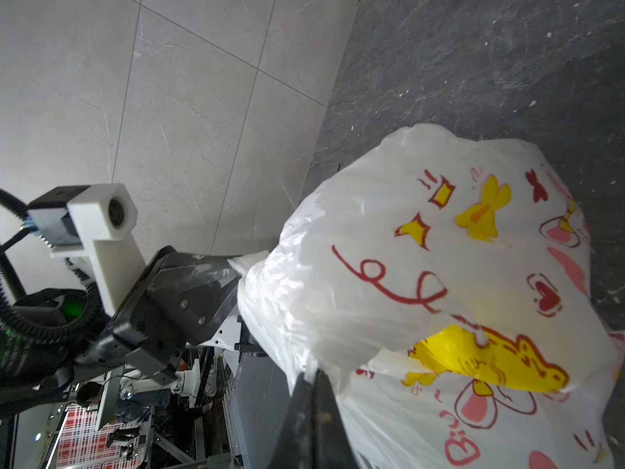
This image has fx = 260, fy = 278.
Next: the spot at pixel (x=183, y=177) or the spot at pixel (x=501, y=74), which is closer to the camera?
spot at pixel (x=501, y=74)
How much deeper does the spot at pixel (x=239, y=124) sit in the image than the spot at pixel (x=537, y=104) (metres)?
0.395
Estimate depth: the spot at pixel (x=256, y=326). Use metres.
0.127
